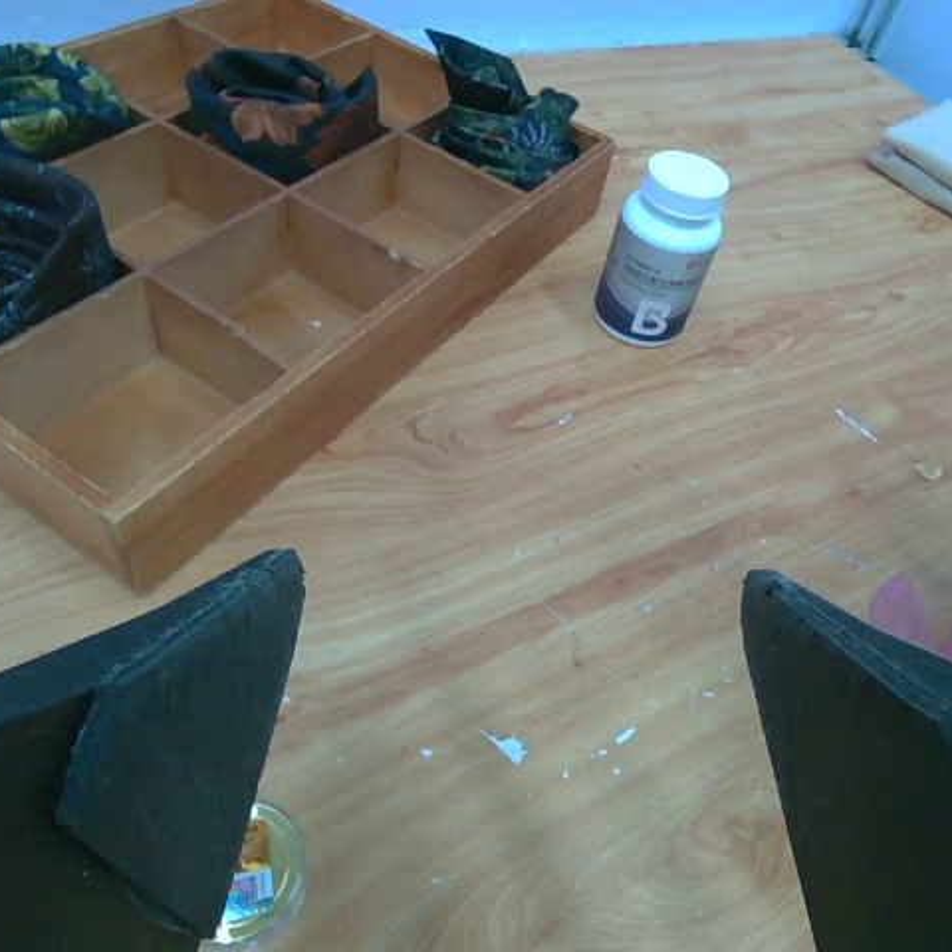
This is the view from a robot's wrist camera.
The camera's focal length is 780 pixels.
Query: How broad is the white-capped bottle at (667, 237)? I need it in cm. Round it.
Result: 5 centimeters.
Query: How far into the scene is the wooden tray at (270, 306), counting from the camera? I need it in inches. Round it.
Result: 15 inches.
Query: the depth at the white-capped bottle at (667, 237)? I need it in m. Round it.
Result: 0.36 meters.
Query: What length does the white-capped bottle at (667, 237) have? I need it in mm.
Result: 95 millimeters.
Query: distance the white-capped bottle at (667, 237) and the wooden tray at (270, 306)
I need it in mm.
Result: 192 millimeters.
